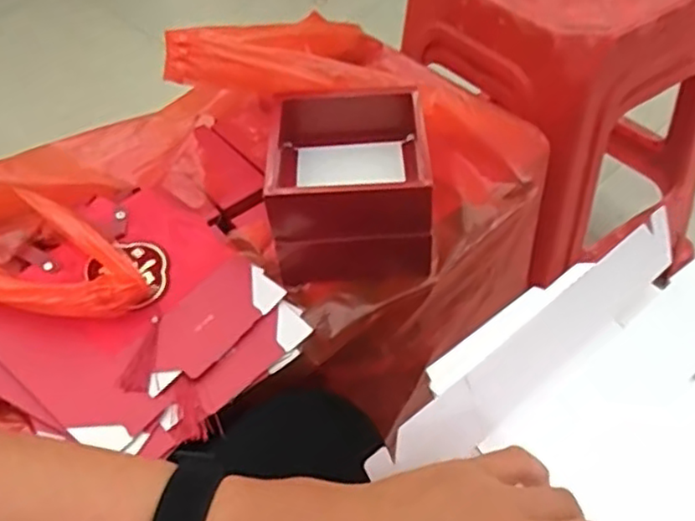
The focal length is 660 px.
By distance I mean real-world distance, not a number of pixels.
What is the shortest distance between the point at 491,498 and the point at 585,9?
0.572 m

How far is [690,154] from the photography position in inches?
34.40

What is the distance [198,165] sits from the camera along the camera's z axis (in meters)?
0.647

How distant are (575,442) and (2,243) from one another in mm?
468

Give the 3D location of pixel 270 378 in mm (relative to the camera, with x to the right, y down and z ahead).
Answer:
(-60, 92, 518)

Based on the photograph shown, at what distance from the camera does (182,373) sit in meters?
0.509

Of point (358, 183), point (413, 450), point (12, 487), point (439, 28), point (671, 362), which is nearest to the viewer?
point (12, 487)

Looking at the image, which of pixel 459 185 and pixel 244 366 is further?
pixel 459 185

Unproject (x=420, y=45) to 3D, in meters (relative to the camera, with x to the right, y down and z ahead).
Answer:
(0.091, -0.266, 0.823)

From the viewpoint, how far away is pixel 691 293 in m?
0.439

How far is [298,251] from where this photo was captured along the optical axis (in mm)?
565

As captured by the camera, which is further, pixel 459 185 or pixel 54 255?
pixel 459 185

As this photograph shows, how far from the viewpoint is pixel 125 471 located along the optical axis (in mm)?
292

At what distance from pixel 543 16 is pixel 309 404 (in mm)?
459

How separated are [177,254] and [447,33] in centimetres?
42.3

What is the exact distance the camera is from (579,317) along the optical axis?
400mm

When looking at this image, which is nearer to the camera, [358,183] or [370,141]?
[358,183]

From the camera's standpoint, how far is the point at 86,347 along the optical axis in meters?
0.518

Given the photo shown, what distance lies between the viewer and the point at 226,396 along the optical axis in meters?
0.504

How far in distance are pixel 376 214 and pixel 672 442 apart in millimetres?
259

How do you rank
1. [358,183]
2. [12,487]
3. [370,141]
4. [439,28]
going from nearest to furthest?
[12,487] → [358,183] → [370,141] → [439,28]

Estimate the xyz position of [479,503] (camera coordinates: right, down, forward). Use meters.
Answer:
(0.057, 0.106, 0.289)

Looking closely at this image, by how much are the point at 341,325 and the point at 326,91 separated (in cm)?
20.4
